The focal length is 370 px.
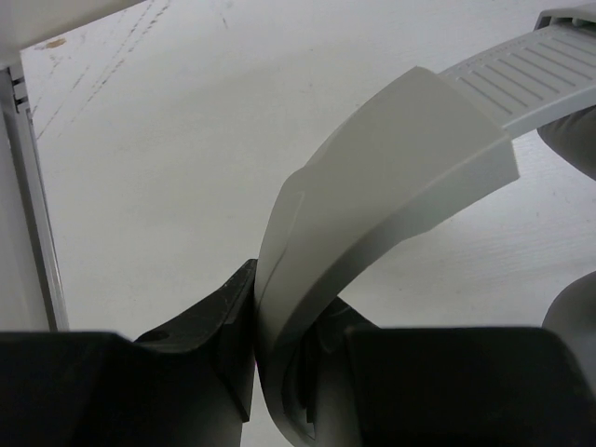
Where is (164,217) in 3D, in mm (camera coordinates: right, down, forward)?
(-165, -14, 441)

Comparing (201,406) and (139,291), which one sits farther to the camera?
(139,291)

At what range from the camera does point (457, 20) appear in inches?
15.06

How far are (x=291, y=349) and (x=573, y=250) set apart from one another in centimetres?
37.9

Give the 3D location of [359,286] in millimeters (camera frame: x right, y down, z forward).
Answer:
(65, 62, 395)

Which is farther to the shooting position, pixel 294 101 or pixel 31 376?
pixel 294 101

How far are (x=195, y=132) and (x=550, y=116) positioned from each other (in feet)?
1.358

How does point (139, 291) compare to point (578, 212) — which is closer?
point (578, 212)

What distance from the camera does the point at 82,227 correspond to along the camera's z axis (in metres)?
0.462

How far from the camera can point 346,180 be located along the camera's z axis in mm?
87

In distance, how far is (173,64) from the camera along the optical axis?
44.3cm

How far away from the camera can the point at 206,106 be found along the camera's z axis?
434 millimetres

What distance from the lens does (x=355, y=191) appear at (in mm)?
82

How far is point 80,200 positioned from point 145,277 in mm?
134

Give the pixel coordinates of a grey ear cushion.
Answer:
(573,150)

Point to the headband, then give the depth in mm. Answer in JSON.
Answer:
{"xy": [372, 186], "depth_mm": 78}

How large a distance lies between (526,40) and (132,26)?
49.6cm

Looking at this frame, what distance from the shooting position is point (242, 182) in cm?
42.3

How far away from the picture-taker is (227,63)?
430 mm
